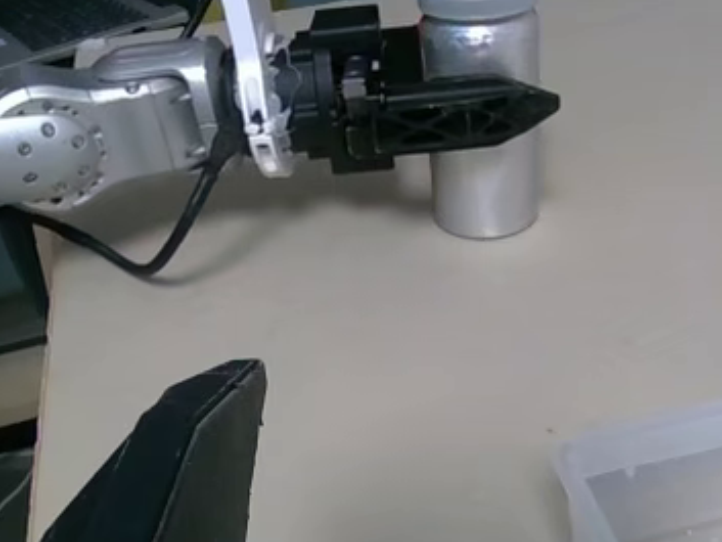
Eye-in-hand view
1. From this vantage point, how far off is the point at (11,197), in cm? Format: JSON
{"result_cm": 34.0}
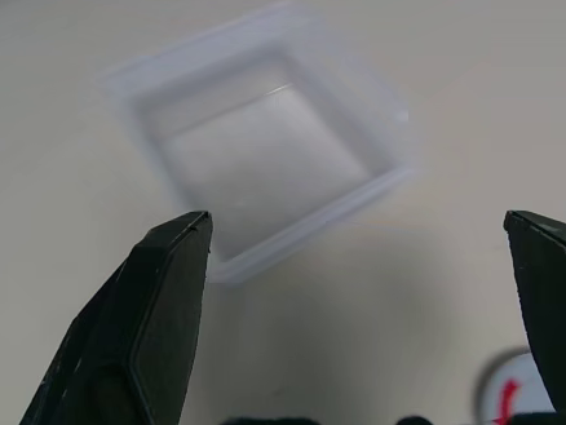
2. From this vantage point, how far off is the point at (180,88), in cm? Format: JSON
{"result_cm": 27.7}
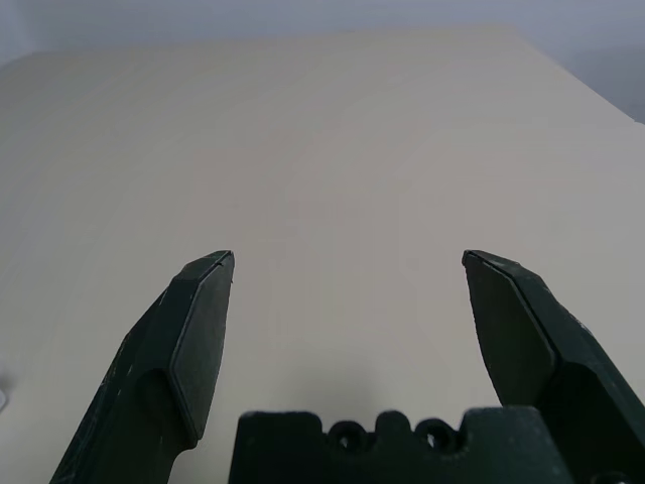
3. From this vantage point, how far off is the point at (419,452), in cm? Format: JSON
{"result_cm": 5.6}
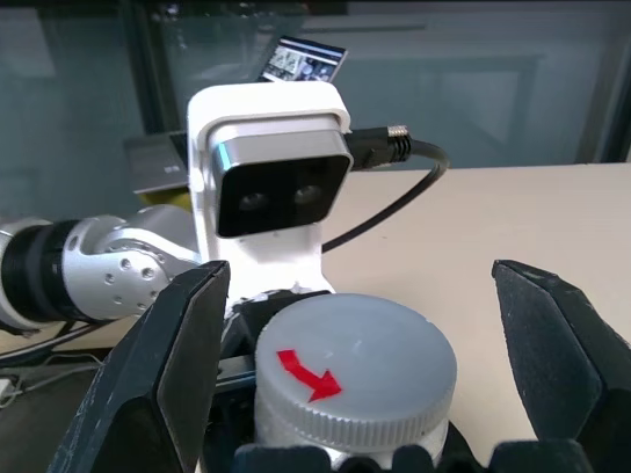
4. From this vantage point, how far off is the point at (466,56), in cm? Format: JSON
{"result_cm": 110.2}
